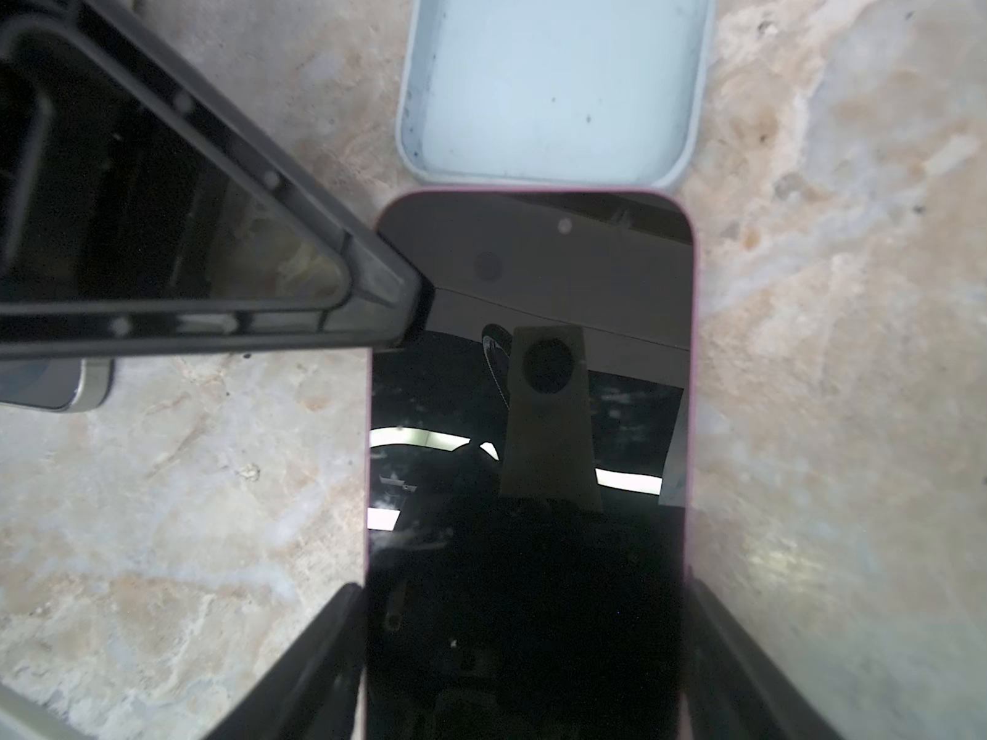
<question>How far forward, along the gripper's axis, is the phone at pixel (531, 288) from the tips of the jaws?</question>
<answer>1.3 in.</answer>
